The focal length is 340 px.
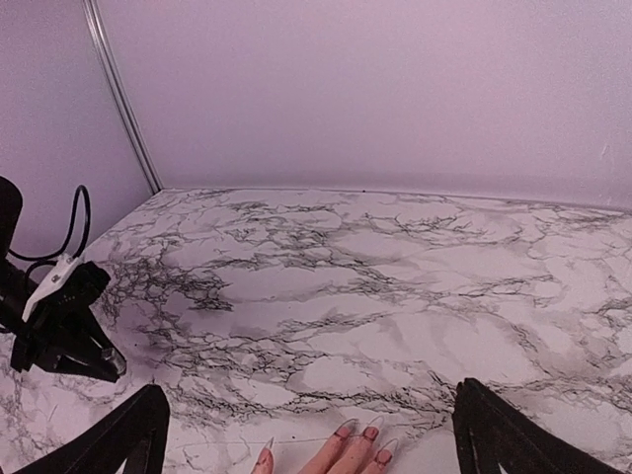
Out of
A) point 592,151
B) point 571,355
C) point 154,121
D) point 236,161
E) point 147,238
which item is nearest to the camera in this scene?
point 571,355

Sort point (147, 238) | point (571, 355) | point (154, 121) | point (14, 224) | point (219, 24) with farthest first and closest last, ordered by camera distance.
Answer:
point (154, 121)
point (147, 238)
point (219, 24)
point (571, 355)
point (14, 224)

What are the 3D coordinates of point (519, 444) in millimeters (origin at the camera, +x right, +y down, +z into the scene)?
(49, 48, 57)

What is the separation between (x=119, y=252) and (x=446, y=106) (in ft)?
2.25

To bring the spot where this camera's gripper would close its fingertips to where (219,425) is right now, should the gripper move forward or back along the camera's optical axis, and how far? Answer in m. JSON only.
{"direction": "forward", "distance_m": 0.193}

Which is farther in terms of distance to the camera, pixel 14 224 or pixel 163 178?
pixel 163 178

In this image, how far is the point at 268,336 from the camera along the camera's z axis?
375 millimetres

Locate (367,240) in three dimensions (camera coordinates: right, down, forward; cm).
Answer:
(8.7, 0.8, 48.5)

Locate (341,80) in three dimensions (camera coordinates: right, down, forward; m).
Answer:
(0.058, -0.264, 0.543)

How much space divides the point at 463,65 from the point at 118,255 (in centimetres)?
73.0

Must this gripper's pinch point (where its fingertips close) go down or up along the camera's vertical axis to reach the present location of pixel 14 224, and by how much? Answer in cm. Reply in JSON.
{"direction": "up", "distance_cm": 6.0}

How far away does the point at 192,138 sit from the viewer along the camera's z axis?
793 millimetres

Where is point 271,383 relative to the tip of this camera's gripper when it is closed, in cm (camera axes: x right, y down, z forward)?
(-3.8, 9.8, 22.6)

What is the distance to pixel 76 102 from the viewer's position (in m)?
0.71

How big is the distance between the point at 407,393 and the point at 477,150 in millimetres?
402

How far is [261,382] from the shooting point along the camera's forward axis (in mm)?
323

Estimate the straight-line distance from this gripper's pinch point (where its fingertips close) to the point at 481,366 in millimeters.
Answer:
253

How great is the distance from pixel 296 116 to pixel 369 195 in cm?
20.6

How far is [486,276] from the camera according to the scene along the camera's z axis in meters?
0.37

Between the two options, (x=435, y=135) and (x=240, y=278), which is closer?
(x=240, y=278)

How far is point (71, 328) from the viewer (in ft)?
0.84

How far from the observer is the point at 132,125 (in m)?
0.86

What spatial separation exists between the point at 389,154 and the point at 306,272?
0.27m

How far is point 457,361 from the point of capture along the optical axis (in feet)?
0.94

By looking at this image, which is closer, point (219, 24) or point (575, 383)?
point (575, 383)

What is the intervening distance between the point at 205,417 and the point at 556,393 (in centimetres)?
33.2

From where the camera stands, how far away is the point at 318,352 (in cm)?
34.1
